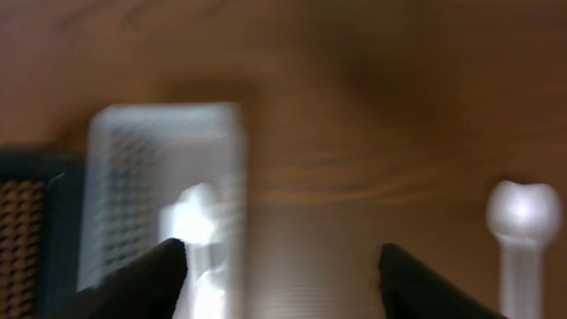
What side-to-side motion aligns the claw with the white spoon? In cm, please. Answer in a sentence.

Measured left/right from the fingertips, the white spoon sits 25.8 cm to the right.

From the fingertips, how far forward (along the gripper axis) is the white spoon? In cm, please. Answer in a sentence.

Depth-wise, along the approach, the white spoon lies in front of the fingers by 18.4 cm.

